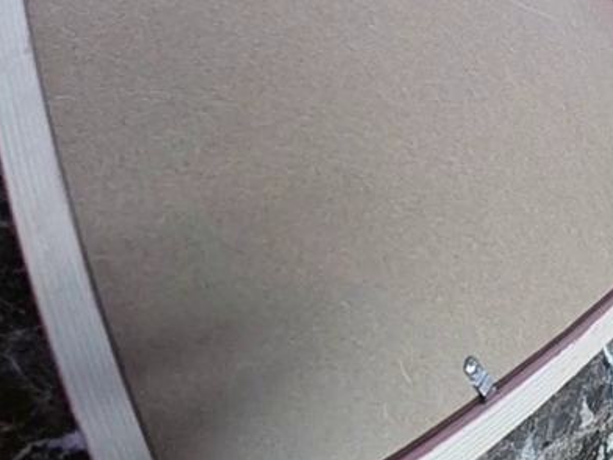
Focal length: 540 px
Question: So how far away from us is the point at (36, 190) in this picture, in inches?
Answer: approximately 4.8in

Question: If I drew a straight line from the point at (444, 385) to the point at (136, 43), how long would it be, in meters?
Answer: approximately 0.152m

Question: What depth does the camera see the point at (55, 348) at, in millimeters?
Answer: approximately 117mm

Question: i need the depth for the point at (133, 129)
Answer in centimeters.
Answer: approximately 14.5cm

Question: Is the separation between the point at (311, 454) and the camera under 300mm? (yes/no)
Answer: yes

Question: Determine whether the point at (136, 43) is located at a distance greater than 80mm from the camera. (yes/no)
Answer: yes

